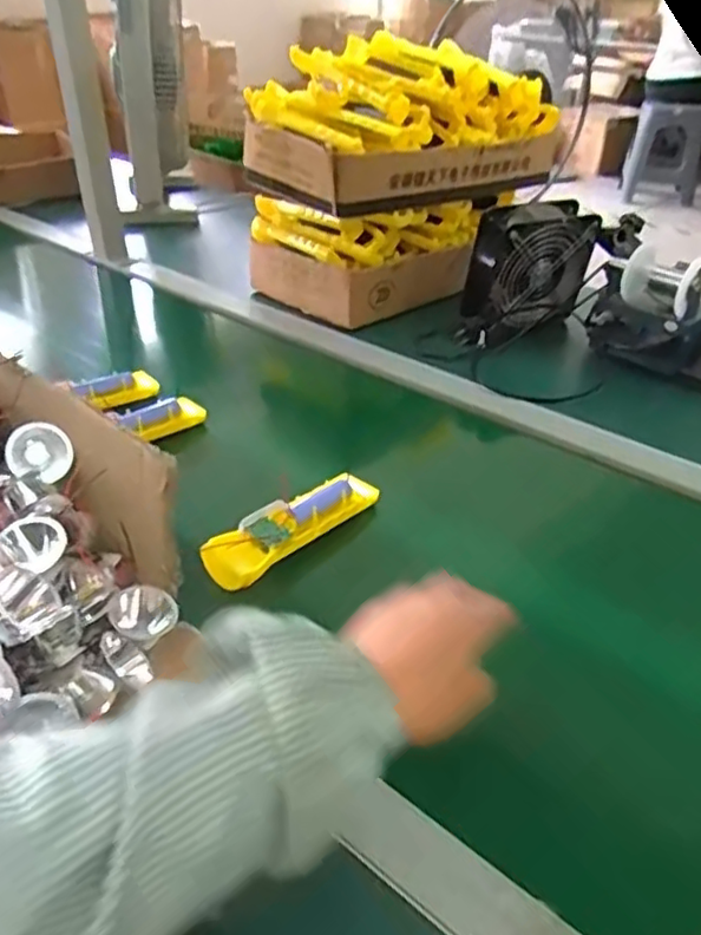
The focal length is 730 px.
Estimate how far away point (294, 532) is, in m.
0.581
